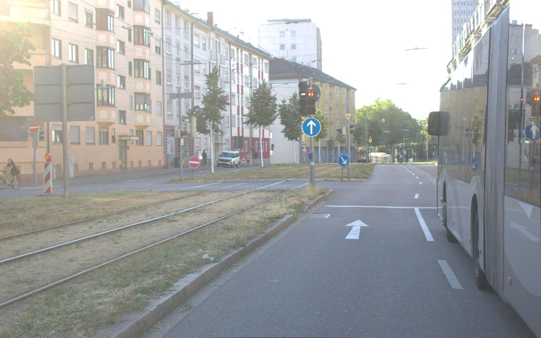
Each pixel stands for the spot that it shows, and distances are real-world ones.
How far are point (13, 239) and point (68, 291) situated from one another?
7.18 m

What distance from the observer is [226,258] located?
1199 centimetres

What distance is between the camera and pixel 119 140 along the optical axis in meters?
73.5

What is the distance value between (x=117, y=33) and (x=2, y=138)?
56.3 ft

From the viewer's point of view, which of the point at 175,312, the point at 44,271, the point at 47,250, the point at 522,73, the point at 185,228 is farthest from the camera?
the point at 185,228

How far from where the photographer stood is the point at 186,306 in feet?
30.1

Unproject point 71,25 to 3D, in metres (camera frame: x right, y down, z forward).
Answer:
(-12.95, -9.16, 63.58)

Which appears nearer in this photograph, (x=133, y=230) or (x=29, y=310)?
(x=29, y=310)

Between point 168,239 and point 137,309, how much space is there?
8.68 meters

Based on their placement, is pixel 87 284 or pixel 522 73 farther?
pixel 87 284

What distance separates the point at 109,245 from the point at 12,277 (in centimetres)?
385

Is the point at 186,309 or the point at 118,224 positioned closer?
the point at 186,309

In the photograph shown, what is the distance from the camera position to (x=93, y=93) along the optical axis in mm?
31236

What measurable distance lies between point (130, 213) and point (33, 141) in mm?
35591

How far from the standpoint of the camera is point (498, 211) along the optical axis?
926 centimetres

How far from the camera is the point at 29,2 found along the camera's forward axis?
188 ft

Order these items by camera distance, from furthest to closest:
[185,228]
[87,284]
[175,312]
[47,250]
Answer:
[185,228] → [47,250] → [87,284] → [175,312]

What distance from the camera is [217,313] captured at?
9.01 metres

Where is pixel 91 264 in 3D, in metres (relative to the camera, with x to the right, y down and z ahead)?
(-2.31, 1.29, 12.65)

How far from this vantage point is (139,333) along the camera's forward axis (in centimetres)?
744

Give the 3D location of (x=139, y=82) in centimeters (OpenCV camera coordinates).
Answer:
(-1055, -677, 7910)

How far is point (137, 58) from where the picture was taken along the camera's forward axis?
3096 inches

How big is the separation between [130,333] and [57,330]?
0.65m
